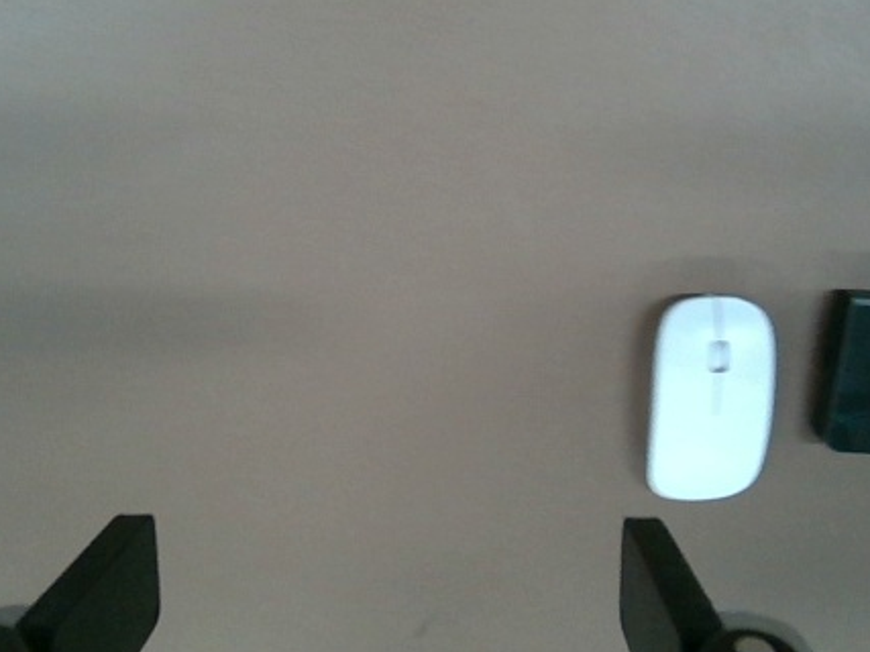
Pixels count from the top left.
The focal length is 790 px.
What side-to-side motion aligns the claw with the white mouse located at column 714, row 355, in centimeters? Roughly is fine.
14 cm right
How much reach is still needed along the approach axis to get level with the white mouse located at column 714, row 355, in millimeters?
214 mm
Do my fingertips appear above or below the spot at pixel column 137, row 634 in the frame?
above
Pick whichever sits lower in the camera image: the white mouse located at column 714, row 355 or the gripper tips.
the gripper tips
